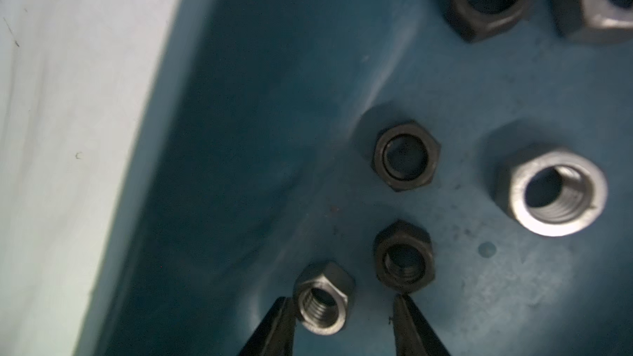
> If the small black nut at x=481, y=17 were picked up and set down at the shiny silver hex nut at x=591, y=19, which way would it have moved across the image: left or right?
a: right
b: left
a
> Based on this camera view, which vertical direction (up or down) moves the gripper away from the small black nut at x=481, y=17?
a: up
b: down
b
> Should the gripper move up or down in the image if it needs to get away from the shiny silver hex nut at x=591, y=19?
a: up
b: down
b
